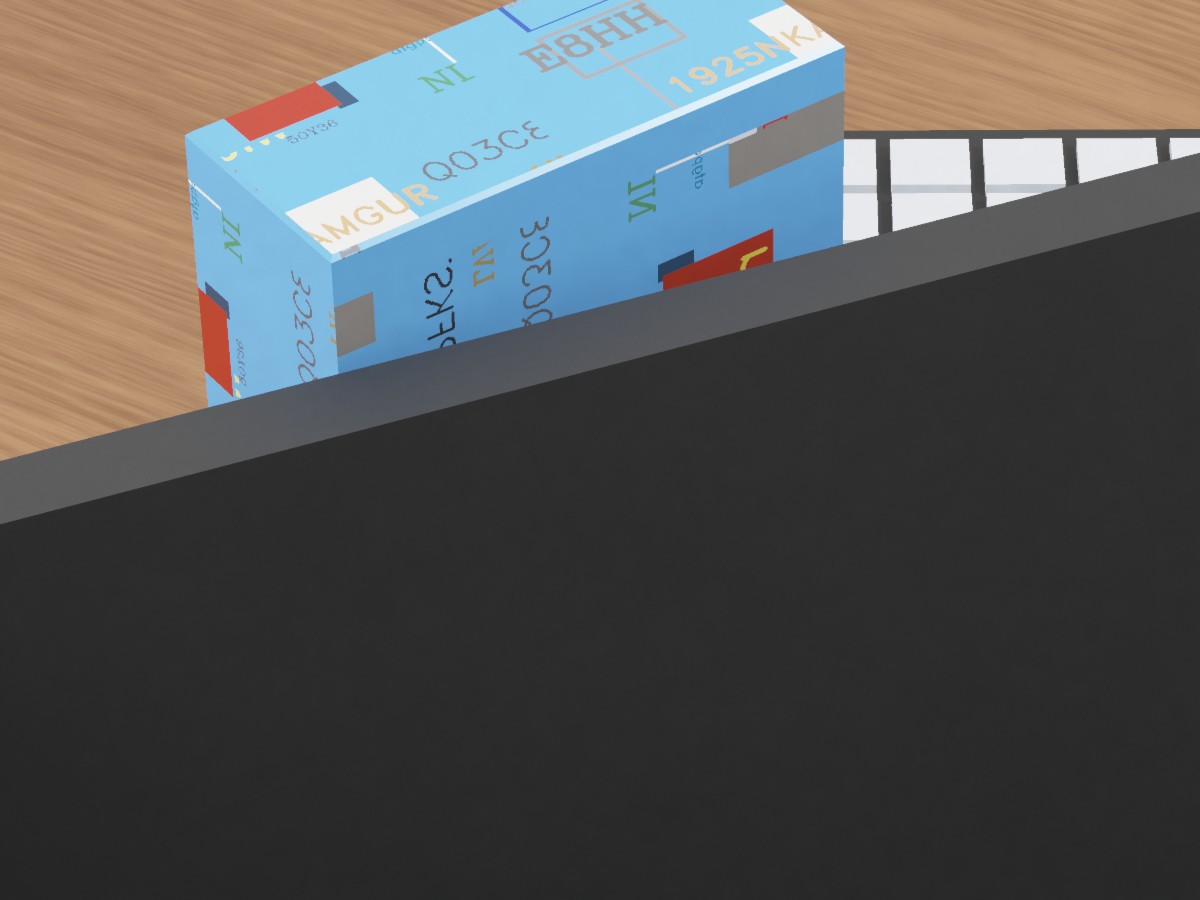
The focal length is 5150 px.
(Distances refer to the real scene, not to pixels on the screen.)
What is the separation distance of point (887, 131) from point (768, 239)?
0.28 m

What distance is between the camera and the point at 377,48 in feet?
3.65

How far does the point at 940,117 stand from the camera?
3.564 ft

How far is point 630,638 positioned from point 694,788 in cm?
3.5

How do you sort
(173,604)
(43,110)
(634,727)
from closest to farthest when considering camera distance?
(173,604) → (634,727) → (43,110)

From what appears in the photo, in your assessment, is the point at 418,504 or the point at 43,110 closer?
the point at 418,504

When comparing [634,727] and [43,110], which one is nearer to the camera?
[634,727]

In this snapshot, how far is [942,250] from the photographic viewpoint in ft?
2.49

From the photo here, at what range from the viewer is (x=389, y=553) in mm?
745

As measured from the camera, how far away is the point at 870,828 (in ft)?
2.68

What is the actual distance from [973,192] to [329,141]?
307 mm

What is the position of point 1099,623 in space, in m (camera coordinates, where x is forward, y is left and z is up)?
(0.810, -0.079, -0.027)

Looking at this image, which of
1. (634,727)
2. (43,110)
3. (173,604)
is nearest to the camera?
(173,604)

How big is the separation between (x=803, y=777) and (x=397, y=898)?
68 millimetres

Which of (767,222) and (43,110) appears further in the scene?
(43,110)

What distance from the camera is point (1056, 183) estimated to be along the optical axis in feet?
3.40

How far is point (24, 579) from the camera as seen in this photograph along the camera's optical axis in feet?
2.37

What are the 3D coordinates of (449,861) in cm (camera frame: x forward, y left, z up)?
(78.6, 2.3, -6.3)

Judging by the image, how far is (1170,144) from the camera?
1048 mm

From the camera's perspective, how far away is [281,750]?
2.491ft

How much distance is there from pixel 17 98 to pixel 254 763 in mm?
369

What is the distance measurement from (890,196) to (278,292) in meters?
0.31

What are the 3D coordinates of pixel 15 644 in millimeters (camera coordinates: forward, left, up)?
(728, 83, -28)
